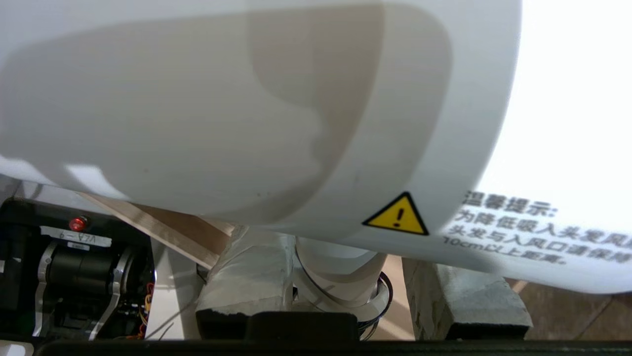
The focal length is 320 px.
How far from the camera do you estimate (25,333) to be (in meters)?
0.593

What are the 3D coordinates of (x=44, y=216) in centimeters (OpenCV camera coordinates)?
(-46.8, 6.4, 53.9)

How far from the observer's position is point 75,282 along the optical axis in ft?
1.893

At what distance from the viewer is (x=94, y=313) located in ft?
2.024

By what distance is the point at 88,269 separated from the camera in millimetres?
575

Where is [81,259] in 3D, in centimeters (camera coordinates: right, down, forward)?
(-42.9, 14.6, 57.3)

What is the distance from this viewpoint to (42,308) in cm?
59.0

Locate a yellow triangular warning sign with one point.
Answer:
[396, 215]

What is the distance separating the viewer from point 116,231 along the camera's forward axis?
563 millimetres

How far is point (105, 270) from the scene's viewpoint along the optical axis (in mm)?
579

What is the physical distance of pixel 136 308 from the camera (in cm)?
63.1

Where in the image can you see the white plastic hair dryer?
(237, 109)
